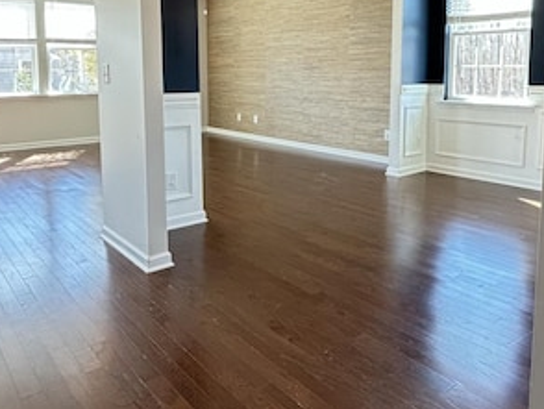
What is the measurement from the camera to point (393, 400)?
6.41 ft

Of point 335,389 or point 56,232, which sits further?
point 56,232

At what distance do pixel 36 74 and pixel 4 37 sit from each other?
66 cm

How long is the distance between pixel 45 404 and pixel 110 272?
1153 millimetres

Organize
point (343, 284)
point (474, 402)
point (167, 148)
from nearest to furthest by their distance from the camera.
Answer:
point (474, 402), point (343, 284), point (167, 148)

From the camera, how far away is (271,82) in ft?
24.3

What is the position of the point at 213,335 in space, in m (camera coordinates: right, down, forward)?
(-0.27, 0.58, 2.38)

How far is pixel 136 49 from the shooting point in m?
2.75

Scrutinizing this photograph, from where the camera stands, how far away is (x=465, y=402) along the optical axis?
76.7 inches

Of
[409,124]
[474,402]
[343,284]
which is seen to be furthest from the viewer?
[409,124]

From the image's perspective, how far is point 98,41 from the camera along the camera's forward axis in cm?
312

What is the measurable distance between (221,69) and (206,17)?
104 centimetres

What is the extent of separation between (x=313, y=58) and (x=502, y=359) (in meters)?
5.20

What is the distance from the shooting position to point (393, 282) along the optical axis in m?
2.89

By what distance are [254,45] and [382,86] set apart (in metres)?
2.71

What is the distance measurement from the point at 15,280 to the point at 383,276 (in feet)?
7.13

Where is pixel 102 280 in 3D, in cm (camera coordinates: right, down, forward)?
(-100, 41, 293)

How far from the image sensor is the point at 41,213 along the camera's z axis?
164 inches

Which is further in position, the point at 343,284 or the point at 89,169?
the point at 89,169

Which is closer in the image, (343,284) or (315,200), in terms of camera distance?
(343,284)

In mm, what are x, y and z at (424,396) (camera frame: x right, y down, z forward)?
(571, 694, 1974)

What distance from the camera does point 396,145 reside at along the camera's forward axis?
211 inches

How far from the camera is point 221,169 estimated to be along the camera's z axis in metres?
5.88
